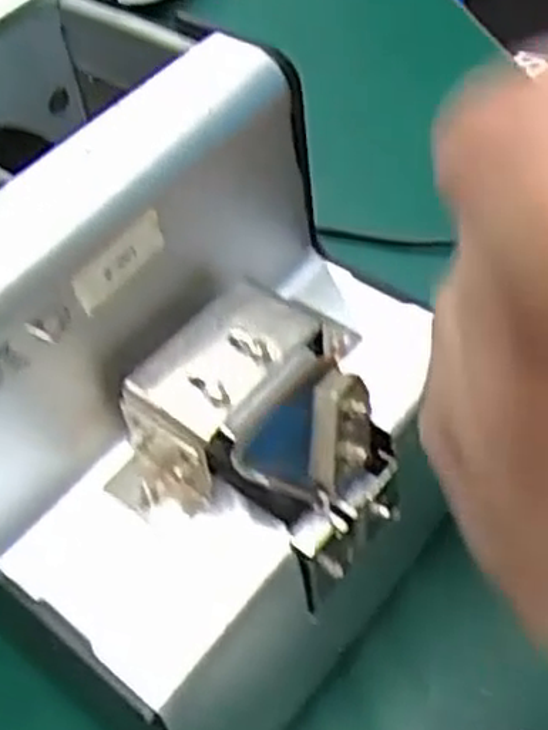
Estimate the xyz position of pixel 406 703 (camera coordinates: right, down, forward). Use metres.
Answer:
(0.037, 0.094, 0.280)

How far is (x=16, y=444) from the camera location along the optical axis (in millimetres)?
215

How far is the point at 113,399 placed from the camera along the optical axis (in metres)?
0.234

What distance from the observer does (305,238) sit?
27.4 cm

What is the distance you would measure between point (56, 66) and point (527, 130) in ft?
0.654

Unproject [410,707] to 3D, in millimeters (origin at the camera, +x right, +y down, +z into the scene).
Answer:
(38, 95, 280)

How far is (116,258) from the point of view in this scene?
0.691ft

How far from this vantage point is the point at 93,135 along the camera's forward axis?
0.700ft

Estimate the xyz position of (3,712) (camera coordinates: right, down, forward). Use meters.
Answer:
(-0.076, 0.097, 0.278)

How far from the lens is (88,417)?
22.9cm

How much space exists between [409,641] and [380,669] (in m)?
0.011

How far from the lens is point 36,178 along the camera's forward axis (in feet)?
0.676

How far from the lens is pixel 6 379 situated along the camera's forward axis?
20.3 cm

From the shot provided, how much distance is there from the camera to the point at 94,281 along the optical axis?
8.21 inches
